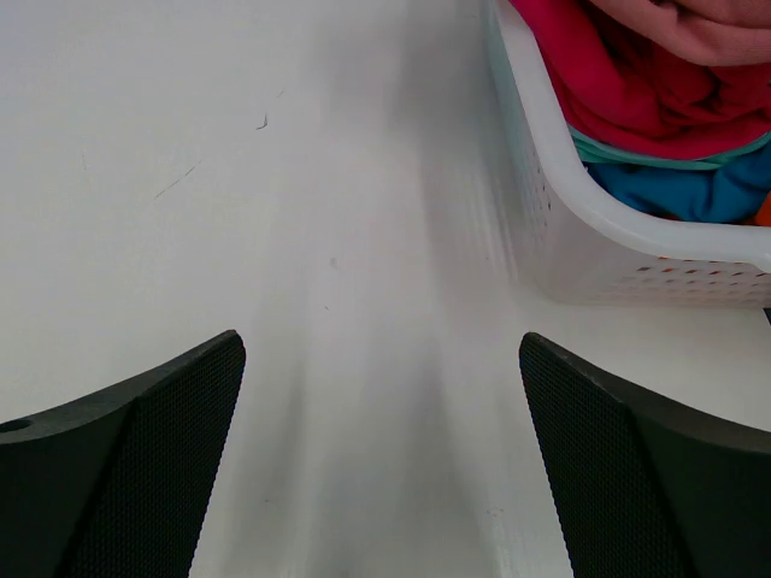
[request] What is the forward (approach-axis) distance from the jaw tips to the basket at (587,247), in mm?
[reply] The approach-axis offset between the TCP and the basket at (587,247) is 49 millimeters.
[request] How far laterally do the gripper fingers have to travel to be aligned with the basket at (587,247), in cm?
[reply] The TCP must translate sideways to align with the basket at (587,247), by 8.1 centimeters to the right.
